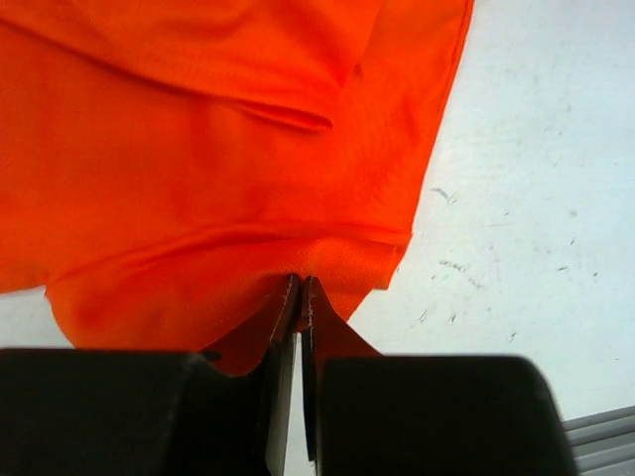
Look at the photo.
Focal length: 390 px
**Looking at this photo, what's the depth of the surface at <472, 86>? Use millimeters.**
209 millimeters

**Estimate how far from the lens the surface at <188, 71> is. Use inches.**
6.6 inches

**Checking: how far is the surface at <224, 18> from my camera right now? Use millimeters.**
165 millimeters

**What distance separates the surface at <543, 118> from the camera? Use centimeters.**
22.4 centimeters

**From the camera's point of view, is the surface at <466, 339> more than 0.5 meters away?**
no

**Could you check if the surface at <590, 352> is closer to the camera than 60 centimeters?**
yes

